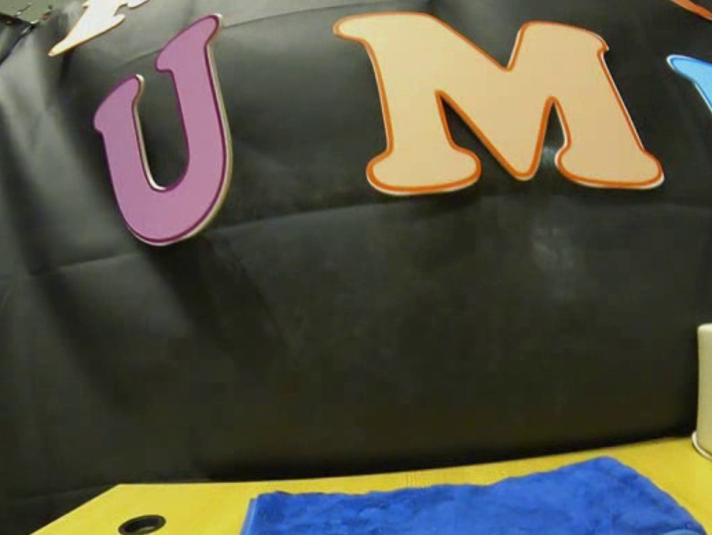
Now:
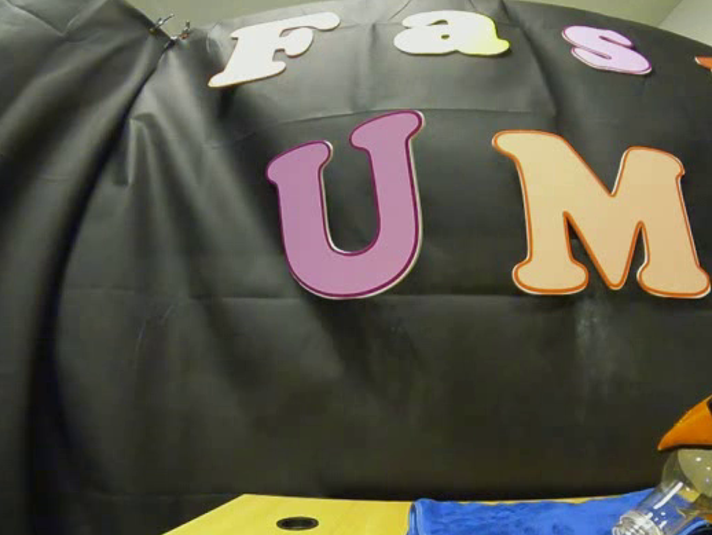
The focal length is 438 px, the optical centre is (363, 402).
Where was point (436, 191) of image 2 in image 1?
[266, 96]
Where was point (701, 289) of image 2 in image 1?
[651, 177]
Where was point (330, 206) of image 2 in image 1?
[147, 141]
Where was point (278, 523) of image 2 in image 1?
[120, 528]
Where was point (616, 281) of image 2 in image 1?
[524, 168]
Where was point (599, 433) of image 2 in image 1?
[526, 376]
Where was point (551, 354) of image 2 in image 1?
[442, 272]
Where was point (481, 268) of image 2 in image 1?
[331, 175]
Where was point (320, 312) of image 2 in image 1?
[159, 264]
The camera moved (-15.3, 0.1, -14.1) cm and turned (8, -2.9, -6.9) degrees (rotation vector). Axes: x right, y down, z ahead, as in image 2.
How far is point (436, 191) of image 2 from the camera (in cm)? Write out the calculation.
Same point in image 1: (266, 96)
Lens distortion: too large to triangulate
Estimated depth ≈ 58.7 cm
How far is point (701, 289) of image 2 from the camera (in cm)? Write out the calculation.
Same point in image 1: (651, 177)
Lens distortion: too large to triangulate
Estimated depth ≈ 50.9 cm
